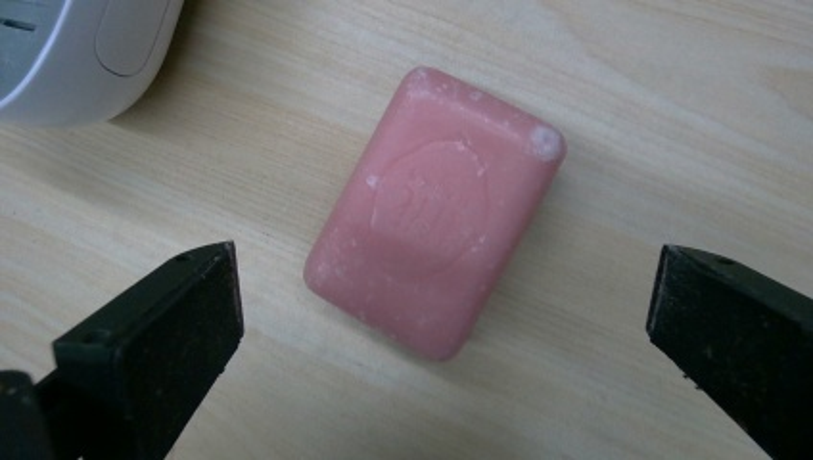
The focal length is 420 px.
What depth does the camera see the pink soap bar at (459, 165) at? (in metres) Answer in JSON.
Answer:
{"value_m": 0.117}
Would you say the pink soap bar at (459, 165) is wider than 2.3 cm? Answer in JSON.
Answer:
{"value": true}
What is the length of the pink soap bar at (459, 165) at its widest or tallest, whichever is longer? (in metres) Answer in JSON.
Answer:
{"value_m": 0.073}
